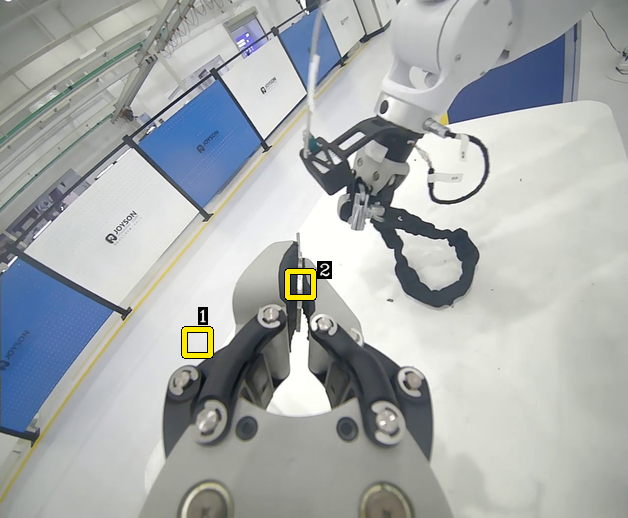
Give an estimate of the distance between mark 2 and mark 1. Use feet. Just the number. 5.6
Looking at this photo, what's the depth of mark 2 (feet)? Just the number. 0.4
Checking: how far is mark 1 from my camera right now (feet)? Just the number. 5.2
